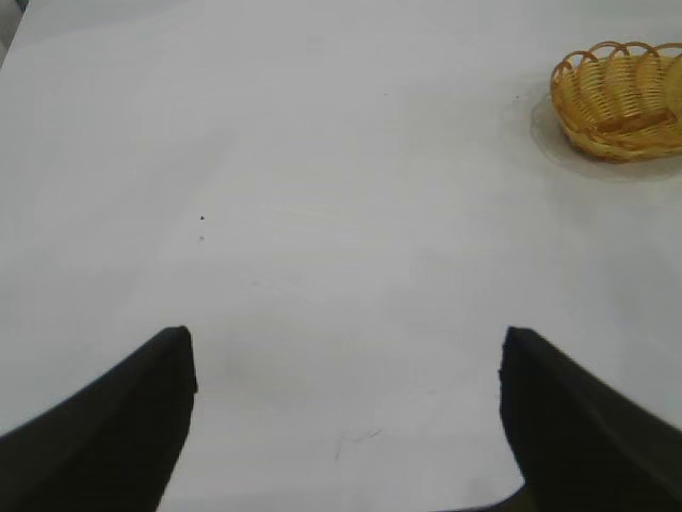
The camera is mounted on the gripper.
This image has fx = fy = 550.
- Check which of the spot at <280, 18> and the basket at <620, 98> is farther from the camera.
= spot at <280, 18>
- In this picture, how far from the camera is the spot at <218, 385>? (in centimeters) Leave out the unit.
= 36.6
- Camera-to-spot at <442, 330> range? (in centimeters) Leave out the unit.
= 38.2
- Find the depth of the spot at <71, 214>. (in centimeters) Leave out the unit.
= 45.1
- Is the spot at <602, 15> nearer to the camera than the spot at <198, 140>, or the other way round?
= spot at <198, 140>
